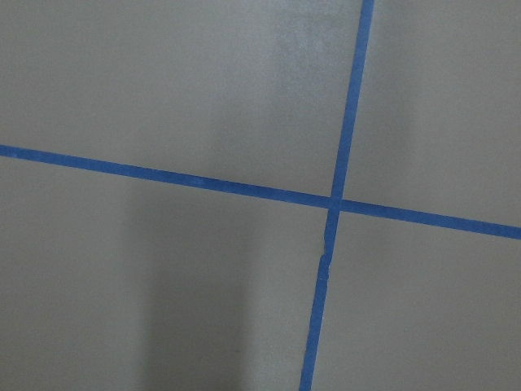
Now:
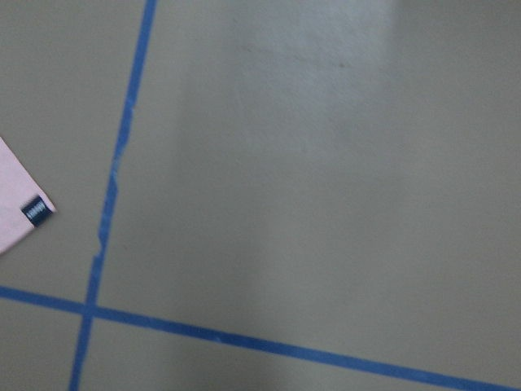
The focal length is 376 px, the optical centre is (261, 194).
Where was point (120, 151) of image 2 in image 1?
out of view
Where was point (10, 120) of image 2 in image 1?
out of view
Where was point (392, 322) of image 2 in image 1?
[179, 137]
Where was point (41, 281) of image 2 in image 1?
out of view
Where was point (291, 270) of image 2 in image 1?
[84, 92]
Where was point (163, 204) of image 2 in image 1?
out of view
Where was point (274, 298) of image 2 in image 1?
[69, 119]
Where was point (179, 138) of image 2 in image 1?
out of view
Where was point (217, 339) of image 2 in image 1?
[17, 159]
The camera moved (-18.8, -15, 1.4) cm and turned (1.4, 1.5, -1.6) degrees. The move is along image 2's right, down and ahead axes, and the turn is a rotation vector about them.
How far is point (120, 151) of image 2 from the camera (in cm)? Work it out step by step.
Same point in image 1: out of view, so can't triangulate
Depth: about 32.5 cm
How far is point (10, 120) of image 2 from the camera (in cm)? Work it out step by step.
Same point in image 1: out of view, so can't triangulate
Depth: about 32.9 cm
